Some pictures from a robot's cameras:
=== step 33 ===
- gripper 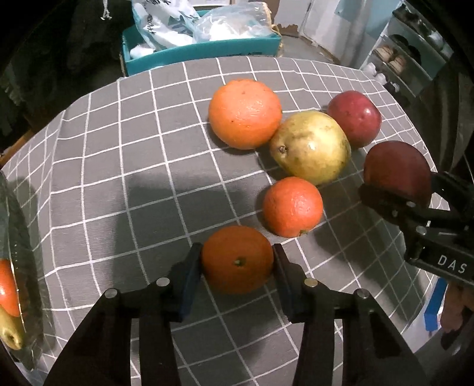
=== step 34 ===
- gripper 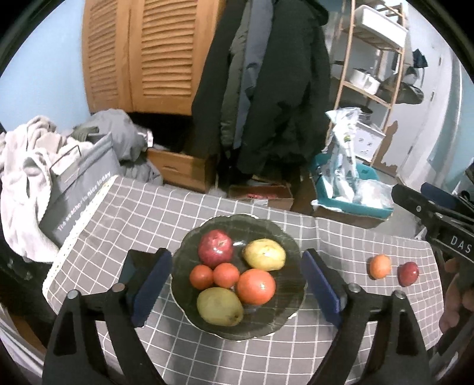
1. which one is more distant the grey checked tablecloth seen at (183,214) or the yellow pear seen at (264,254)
the grey checked tablecloth
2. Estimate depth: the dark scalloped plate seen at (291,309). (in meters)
approximately 0.252 m
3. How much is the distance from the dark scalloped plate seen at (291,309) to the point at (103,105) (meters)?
approximately 1.134 m
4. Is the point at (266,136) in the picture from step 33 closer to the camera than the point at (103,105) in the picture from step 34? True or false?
true
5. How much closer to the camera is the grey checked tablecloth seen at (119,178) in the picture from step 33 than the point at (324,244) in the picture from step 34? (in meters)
0.244 m
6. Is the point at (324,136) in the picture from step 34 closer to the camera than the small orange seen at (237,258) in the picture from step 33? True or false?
false
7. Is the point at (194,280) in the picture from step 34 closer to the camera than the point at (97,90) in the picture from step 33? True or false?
false
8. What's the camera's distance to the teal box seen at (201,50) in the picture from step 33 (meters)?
approximately 0.262 m
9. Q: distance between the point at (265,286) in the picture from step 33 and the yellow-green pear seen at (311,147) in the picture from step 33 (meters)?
approximately 0.108 m
